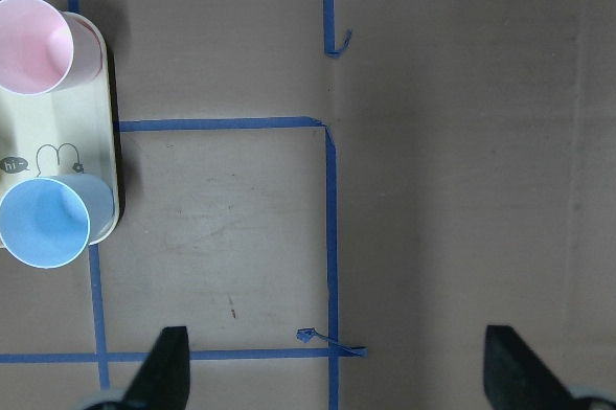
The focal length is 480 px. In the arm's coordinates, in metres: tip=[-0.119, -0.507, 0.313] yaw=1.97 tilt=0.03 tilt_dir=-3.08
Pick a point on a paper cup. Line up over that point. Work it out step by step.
Paper cup: at (35, 49)
Where the gripper would land: (316, 190)
Gap right in the image ≈ -0.257 m
Gap up in the image ≈ 0.141 m
Image right, in the arm's axes = (cos(yaw), sin(yaw)) = (cos(1.97), sin(1.97)) = (-0.389, 0.921)
Image up, in the arm's axes = (-sin(yaw), cos(yaw)) = (-0.921, -0.389)
Move = gap right · image right + gap up · image up = -0.257 · (-0.389, 0.921) + 0.141 · (-0.921, -0.389) = (-0.030, -0.292) m
New position = tip + move = (-0.119, -0.507) + (-0.030, -0.292) = (-0.149, -0.799) m
Length of the move = √((-0.030)² + (-0.292)²) = 0.294 m
Lined up to begin with (within 0.02 m)? 0.294 ≥ 0.02, so no
